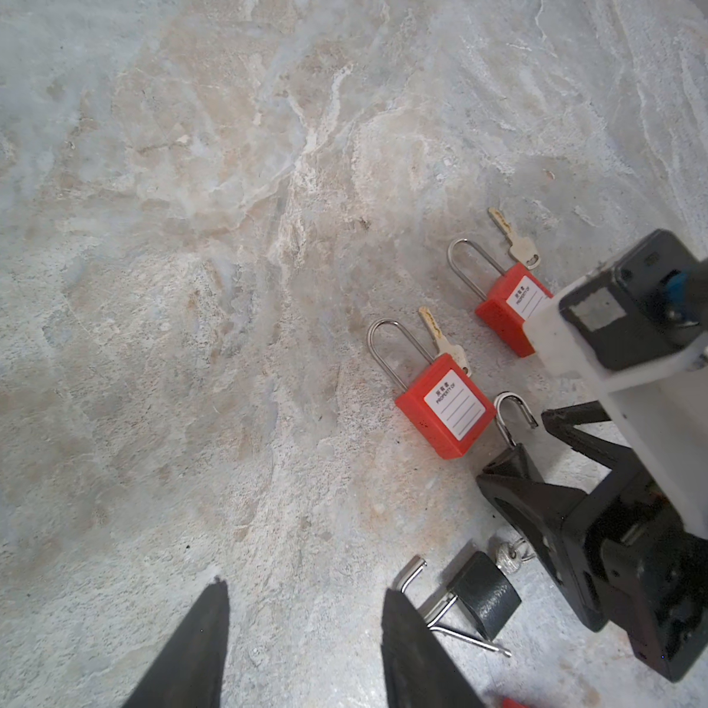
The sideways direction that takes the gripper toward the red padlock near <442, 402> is right.
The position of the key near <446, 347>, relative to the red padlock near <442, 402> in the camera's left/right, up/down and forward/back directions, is 0.014 m right, 0.031 m up and 0.031 m forward.
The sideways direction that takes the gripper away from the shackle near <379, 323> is left.
